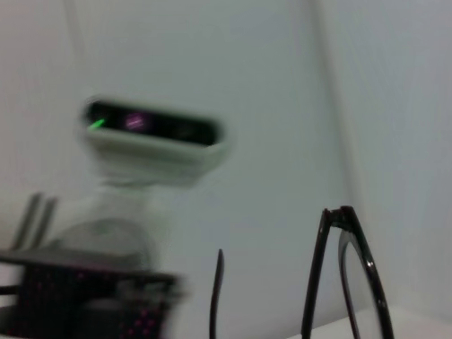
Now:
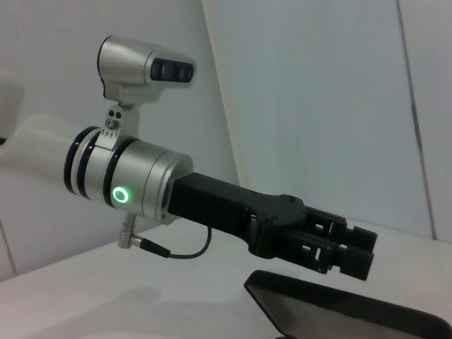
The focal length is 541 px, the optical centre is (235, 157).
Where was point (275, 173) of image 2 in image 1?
[432, 281]
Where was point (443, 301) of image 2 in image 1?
out of view
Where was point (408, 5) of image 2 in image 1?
out of view
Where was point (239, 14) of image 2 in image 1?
[384, 112]
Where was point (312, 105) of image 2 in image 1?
out of view
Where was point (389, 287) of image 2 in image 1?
out of view
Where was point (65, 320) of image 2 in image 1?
out of view
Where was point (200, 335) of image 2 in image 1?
out of view
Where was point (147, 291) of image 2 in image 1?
out of view
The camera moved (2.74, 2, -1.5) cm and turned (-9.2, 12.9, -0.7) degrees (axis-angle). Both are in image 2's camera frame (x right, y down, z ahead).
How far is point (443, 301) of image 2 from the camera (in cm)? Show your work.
Match in image 1: out of view, so can't triangulate
Depth by eye ~ 45.7 cm
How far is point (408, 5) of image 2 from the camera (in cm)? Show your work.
Match in image 1: out of view, so can't triangulate
Depth by eye ~ 51.1 cm
